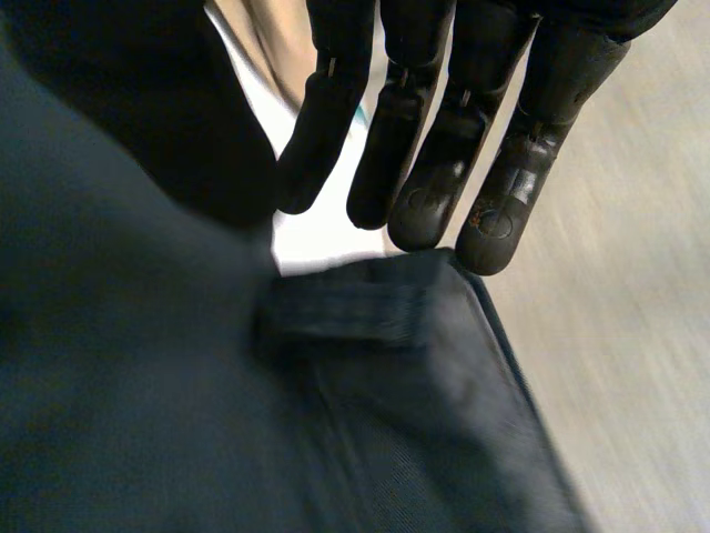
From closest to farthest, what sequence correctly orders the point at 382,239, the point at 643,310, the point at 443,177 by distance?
the point at 443,177
the point at 643,310
the point at 382,239

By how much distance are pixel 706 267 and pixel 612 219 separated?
0.12m

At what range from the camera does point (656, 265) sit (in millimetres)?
545

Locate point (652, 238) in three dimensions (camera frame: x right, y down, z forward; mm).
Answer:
(390, -32, 560)

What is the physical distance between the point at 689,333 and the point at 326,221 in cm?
44.0

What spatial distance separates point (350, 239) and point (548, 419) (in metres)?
0.33

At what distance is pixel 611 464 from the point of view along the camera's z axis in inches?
19.06

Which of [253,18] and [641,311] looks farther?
[641,311]

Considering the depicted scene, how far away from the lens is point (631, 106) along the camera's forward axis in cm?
64.6

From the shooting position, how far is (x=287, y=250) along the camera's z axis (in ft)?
1.33

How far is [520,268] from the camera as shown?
2.039ft

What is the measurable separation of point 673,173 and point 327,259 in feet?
1.58

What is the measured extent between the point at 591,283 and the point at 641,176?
17.2 centimetres

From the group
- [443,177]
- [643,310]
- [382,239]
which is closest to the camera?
[443,177]

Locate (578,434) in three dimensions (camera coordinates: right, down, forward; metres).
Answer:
(0.267, 0.202, 0.510)

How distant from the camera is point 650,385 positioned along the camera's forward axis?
1.633 feet

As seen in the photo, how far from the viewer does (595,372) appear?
528mm

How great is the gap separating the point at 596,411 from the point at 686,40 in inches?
22.38

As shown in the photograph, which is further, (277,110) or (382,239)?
(382,239)

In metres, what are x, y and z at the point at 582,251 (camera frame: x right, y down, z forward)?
(0.316, -0.016, 0.592)

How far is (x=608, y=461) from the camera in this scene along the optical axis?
486mm

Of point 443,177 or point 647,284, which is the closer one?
point 443,177

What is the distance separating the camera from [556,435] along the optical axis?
51.9cm
